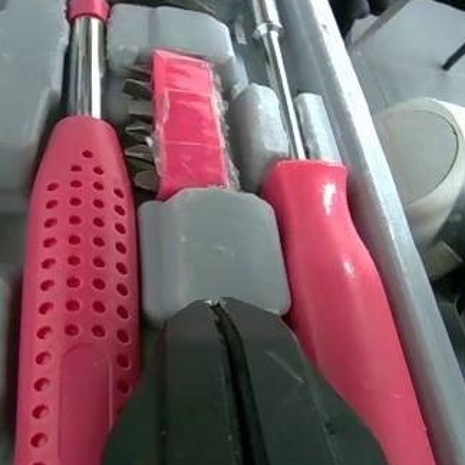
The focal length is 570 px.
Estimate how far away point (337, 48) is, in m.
0.163
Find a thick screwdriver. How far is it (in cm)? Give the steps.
Location: (79, 304)
Endpoints: (24, 297), (138, 307)
Span in pixels = √((138 - 24)² + (307 - 297)²) = 114 px
True span ≈ 2.0 cm
Depth = focal length · true span / span in pixels = 570 · 2.0 / 114 = 10.0 cm
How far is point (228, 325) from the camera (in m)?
0.087
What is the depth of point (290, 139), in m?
0.136
